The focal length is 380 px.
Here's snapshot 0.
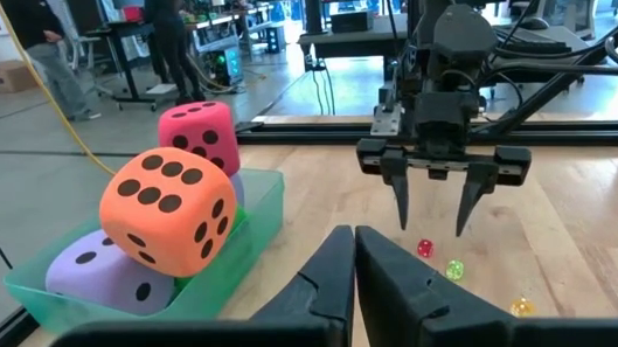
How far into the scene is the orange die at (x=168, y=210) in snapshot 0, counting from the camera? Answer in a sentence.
The range from the camera to the orange die at (x=168, y=210) in snapshot 0 is 0.277 m.
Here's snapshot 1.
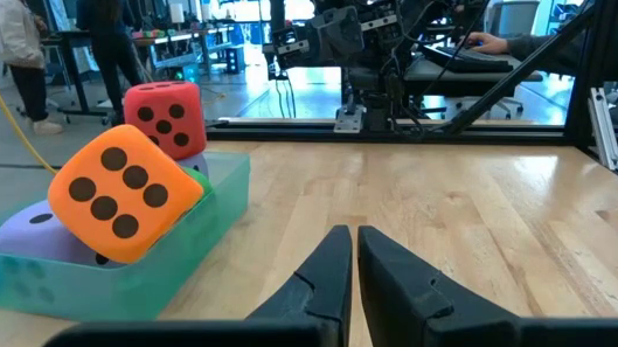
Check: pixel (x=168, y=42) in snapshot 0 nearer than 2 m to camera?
No.
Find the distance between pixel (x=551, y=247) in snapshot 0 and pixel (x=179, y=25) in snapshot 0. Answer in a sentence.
A string stretched from pixel (x=551, y=247) in snapshot 0 to pixel (x=179, y=25) in snapshot 0 would measure 3.735 m.
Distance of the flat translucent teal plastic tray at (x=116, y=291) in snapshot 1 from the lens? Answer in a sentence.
In camera coordinates, the flat translucent teal plastic tray at (x=116, y=291) in snapshot 1 has a depth of 0.289 m.
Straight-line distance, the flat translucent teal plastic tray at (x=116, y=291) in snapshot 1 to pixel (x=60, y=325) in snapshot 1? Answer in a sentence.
A string stretched from the flat translucent teal plastic tray at (x=116, y=291) in snapshot 1 to pixel (x=60, y=325) in snapshot 1 would measure 0.087 m.
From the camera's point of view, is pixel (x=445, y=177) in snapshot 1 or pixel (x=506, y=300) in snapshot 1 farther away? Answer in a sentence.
Seen from the camera, of pixel (x=506, y=300) in snapshot 1 and pixel (x=445, y=177) in snapshot 1 the further one is pixel (x=445, y=177) in snapshot 1.
